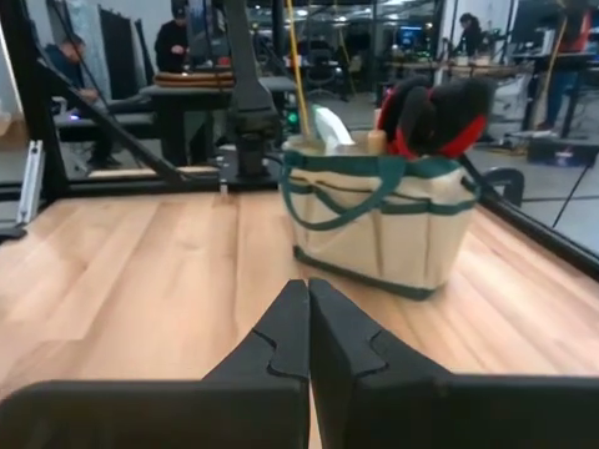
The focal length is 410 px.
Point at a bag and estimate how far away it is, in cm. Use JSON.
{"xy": [379, 210], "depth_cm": 37.6}
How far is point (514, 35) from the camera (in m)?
4.42
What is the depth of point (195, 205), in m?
0.69
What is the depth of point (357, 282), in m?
0.45
